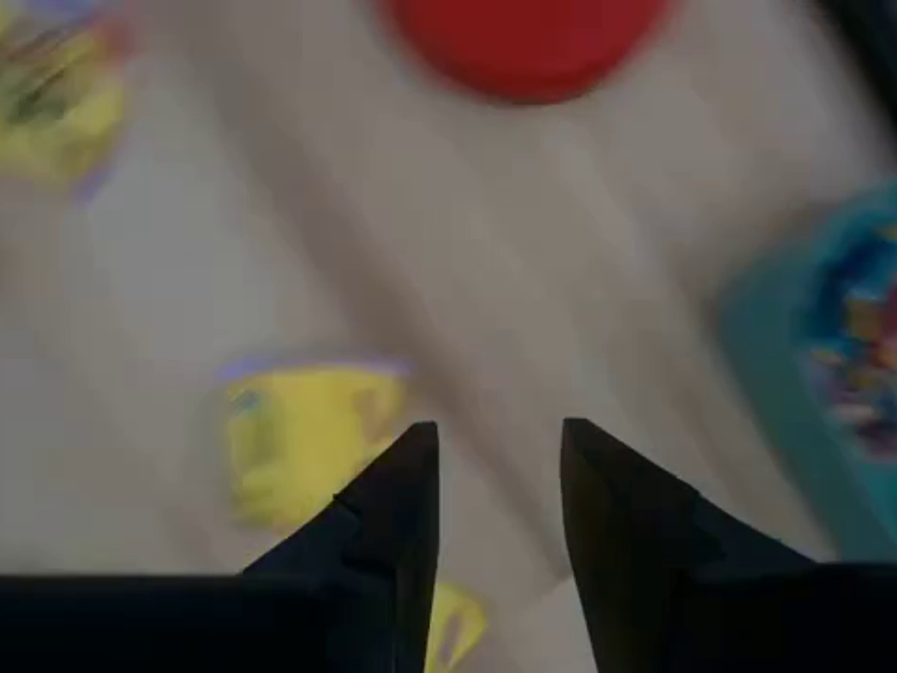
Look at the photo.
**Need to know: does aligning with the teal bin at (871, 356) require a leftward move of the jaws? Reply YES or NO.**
NO.

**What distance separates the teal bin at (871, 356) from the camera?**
11.1 inches.

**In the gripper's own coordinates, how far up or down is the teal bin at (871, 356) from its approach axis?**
Down 2.0 inches.

